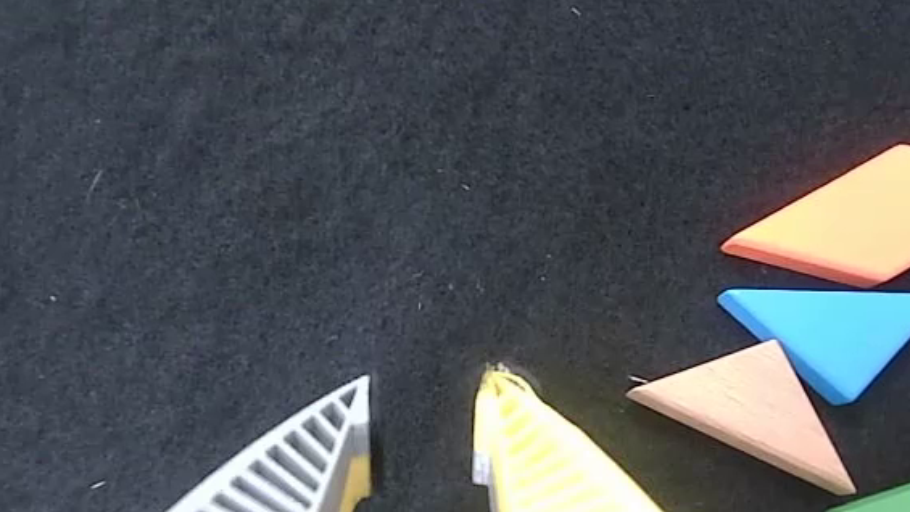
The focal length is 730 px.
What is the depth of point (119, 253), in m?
0.171
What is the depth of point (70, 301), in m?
0.168
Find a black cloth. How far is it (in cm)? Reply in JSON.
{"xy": [244, 152], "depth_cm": 17.7}
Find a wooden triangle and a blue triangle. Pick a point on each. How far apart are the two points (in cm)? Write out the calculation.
Wooden triangle: at (749, 411), depth ≈ 15.0 cm
Blue triangle: at (838, 332), depth ≈ 15.5 cm
Gap across the image ≈ 2.6 cm
Depth gap = 15.5 − 15.0 = 0.5 cm
Straight-line distance = √(gap across the image² + depth gap²) = √(2.6² + 0.5²) = 2.6 cm
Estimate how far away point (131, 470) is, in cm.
15.7
